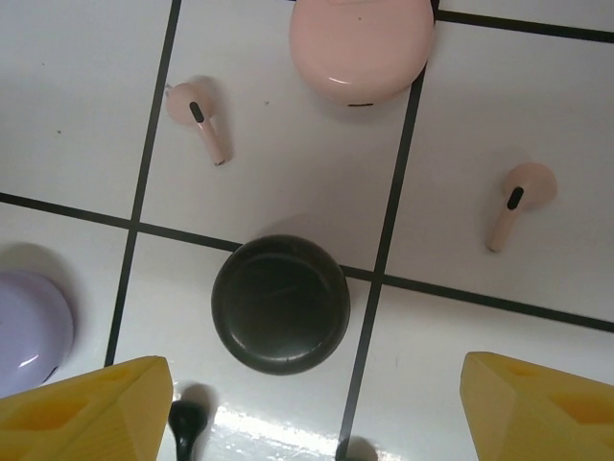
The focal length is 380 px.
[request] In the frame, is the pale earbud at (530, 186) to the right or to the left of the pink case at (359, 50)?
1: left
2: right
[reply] 2: right
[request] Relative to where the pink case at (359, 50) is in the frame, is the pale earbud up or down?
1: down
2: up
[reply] 1: down
